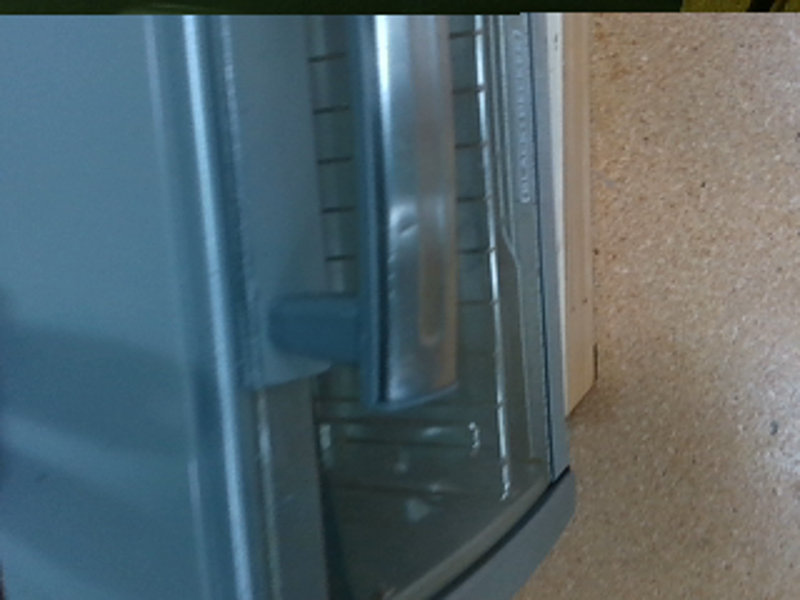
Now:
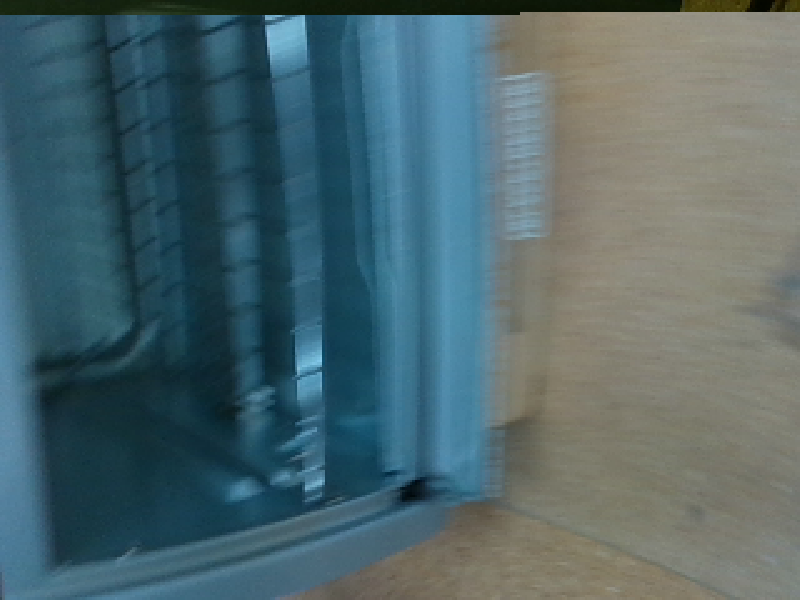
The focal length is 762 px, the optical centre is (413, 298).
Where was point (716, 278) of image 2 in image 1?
[772, 214]
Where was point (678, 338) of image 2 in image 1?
[744, 275]
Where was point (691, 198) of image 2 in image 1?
[738, 148]
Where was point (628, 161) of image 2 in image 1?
[670, 125]
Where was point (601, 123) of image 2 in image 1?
[637, 96]
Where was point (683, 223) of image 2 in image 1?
[734, 172]
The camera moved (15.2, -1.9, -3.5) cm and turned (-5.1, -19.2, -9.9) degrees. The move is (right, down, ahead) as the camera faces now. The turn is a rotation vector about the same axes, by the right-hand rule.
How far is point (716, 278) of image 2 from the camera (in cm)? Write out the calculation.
In image 1: (772, 214)
Lens distortion: small
Corrected for the turn = (772, 214) rotated by (5.1, 19.2, 9.9) degrees = (1187, 220)
Disparity in x = 1187 − 716 = 471 px
Pixels from centre = 1187 − 413 = 774 px
Depth = (focal length × move right − pixels from centre × move ahead) ÷ disparity = (762 × 15.2 − 774 × (-3.5)) ÷ 471 = (11582.4 − (-2709)) ÷ 471 = 14291.4 ÷ 471 = 30.3 cm
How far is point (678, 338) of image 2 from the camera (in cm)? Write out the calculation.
In image 1: (744, 275)
Lens distortion: small
Corrected for the turn = (744, 275) rotated by (5.1, 19.2, 9.9) degrees = (1122, 290)
Disparity in x = 1122 − 678 = 444 px
Pixels from centre = 1122 − 413 = 709 px
Depth = (focal length × move right − pixels from centre × move ahead) ÷ disparity = (762 × 15.2 − 709 × (-3.5)) ÷ 444 = (11582.4 − (-2481.5)) ÷ 444 = 14063.9 ÷ 444 = 31.7 cm
